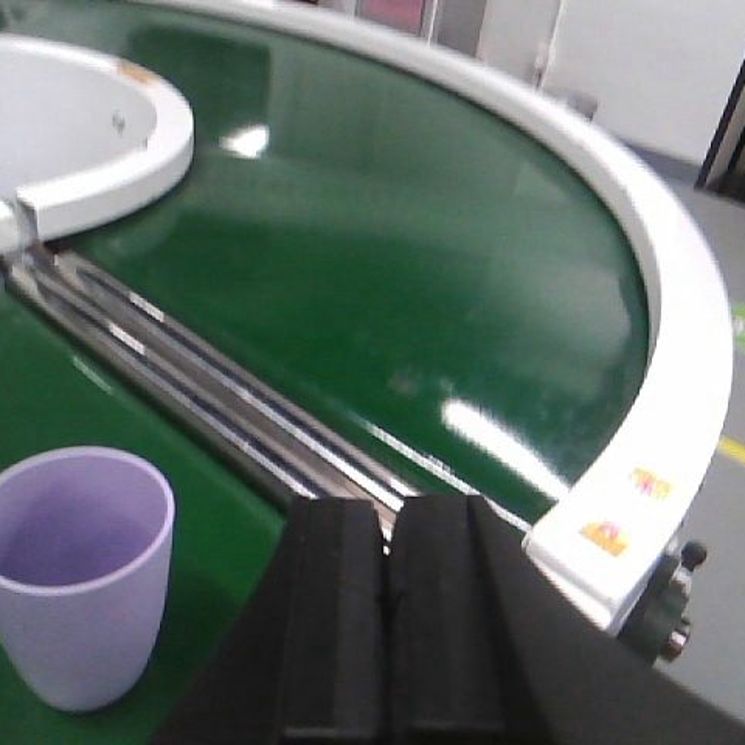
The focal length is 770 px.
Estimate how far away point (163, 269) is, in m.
0.657
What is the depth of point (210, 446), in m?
0.492
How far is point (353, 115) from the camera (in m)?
1.052
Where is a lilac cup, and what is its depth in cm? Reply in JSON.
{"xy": [70, 567], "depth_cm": 35.7}
